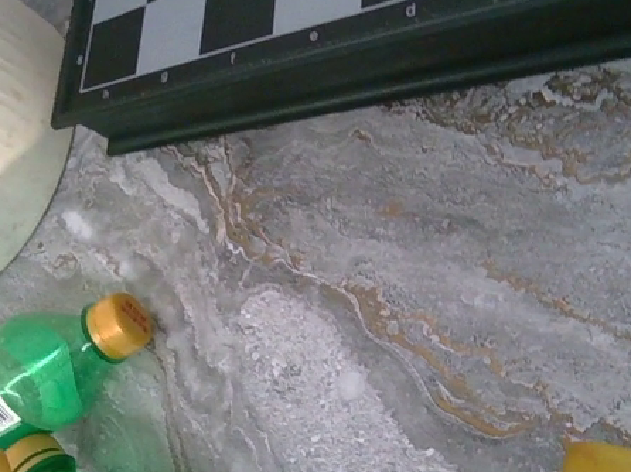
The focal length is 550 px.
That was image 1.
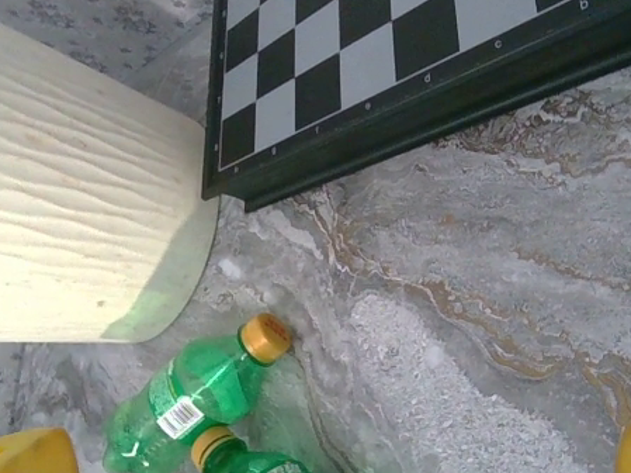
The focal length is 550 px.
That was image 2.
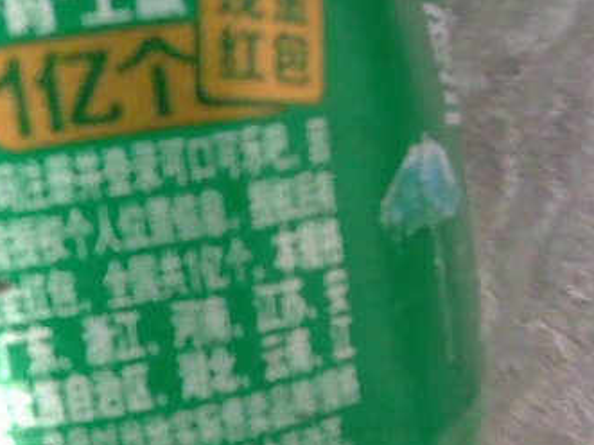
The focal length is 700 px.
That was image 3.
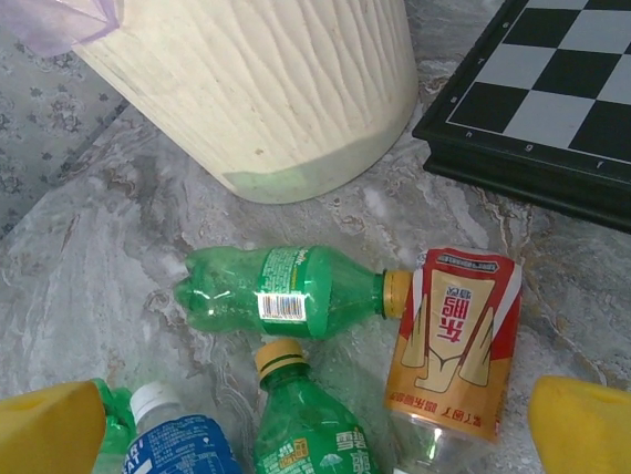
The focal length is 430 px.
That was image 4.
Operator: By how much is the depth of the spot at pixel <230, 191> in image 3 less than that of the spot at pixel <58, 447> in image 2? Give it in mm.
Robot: 37 millimetres
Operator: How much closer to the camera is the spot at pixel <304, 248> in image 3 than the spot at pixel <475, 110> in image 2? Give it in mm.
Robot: 235 millimetres
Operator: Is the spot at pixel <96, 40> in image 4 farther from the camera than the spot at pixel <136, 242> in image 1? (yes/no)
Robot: No
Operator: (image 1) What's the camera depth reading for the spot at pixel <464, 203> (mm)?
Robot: 221 millimetres
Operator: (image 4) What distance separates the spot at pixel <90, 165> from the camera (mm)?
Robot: 561 millimetres
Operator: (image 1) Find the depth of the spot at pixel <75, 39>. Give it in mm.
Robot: 303 millimetres
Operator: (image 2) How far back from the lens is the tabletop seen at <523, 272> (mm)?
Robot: 262 millimetres
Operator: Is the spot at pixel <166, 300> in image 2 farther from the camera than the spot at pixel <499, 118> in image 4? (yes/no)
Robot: Yes
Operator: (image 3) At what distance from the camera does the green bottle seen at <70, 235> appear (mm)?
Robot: 49 millimetres
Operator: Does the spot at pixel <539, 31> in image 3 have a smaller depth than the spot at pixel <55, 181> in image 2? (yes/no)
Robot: Yes
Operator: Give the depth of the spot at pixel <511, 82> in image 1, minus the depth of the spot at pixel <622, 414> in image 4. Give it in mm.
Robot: 154 millimetres
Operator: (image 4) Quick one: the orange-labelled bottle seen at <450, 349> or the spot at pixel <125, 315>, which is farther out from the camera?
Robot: The spot at pixel <125, 315>
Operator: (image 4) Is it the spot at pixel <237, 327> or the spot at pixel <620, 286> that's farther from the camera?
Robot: The spot at pixel <237, 327>
